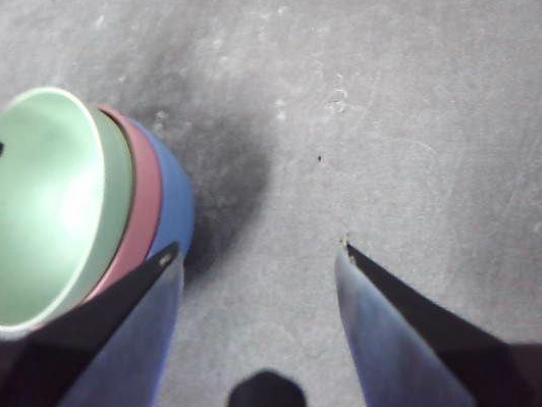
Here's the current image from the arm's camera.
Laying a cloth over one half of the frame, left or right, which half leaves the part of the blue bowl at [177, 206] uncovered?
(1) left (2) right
2
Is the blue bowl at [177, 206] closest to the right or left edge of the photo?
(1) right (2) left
2
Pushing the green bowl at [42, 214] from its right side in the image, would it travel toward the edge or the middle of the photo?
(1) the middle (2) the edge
2
